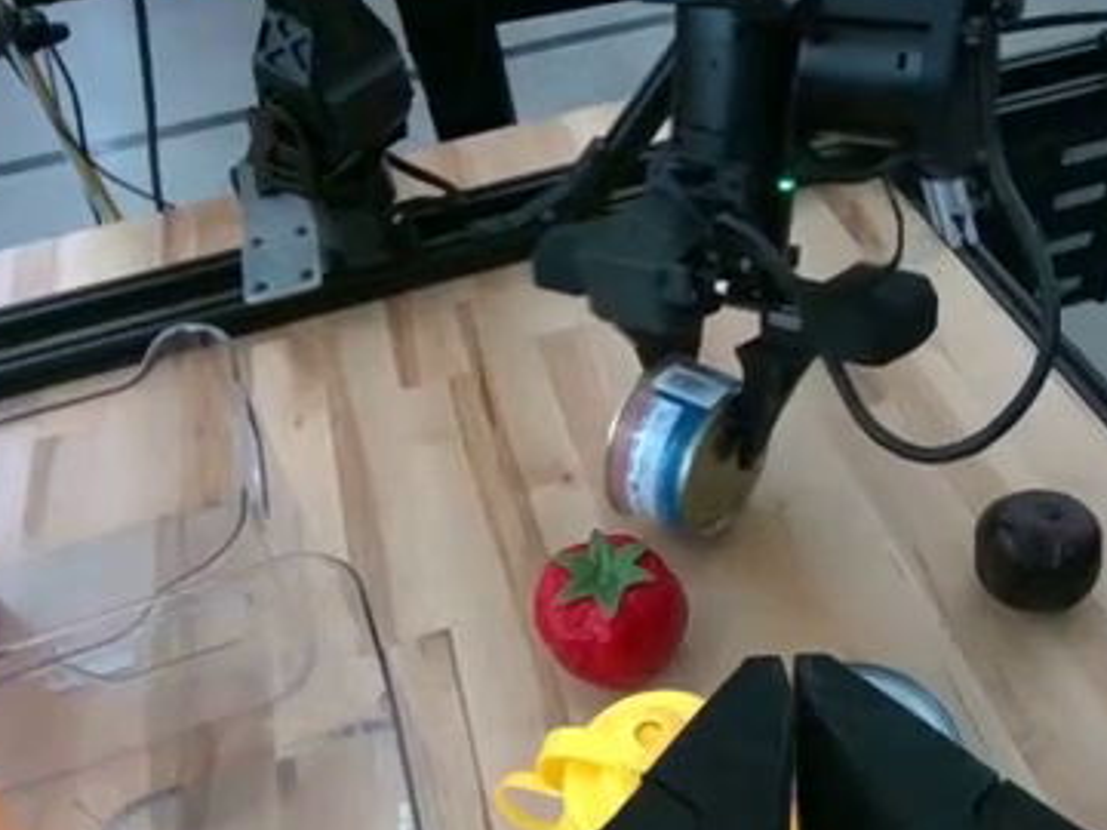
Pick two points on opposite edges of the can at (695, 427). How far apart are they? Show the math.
True span: about 7.7 cm
Endpoints: (652, 525), (720, 373)
Apparent span = sqrt((720 - 652)^2 + (525 - 373)^2) = 167 px
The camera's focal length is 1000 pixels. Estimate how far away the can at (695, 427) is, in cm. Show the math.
Distance = focal length * true span / apparent span = 1000 * 7.7 / 167 = 46.1 cm
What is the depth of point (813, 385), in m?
0.576
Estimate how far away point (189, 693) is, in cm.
47.3
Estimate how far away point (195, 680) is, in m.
0.477
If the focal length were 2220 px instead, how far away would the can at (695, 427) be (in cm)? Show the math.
Distance = focal length * true span / apparent span = 2220 * 7.7 / 167 = 102.4 cm
